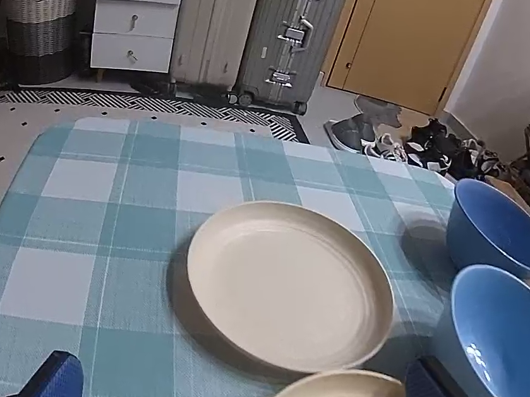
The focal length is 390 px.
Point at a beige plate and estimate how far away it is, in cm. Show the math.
Pixel: (292, 289)
Opposite edges: (189, 248), (391, 326)
Size in pixels = √((391 − 189)² + (326 − 248)²) = 217 px
True size ≈ 19.4 cm
Distance = focal length × true size ÷ size in pixels = 390 × 19.4 ÷ 217 = 34.9 cm
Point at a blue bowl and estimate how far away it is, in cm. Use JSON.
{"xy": [517, 249], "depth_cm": 43.4}
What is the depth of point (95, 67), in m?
1.429
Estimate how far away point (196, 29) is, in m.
1.367
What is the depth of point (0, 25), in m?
1.353
